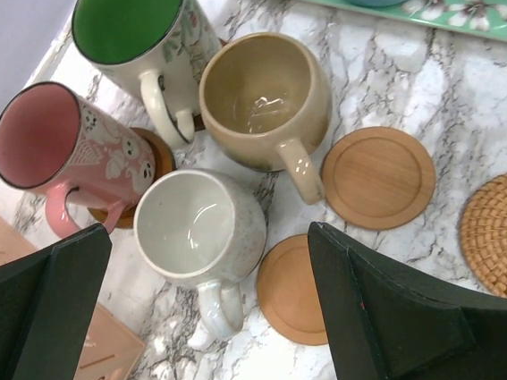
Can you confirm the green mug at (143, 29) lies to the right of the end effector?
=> Nope.
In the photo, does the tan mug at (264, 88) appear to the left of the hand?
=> Nope.
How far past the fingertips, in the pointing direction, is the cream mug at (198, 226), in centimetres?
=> 10 cm.
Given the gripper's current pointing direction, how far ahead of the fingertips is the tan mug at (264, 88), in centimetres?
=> 19 cm.
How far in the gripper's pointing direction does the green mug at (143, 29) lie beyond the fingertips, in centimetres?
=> 26 cm.
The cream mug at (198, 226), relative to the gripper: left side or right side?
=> Left.
